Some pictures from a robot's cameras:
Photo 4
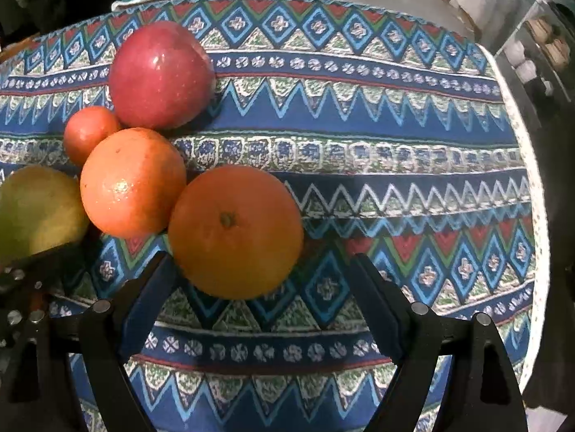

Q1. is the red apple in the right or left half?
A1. left

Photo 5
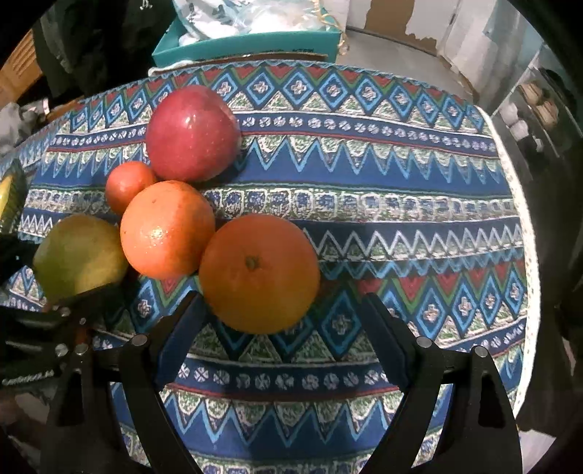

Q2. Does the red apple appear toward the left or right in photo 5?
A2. left

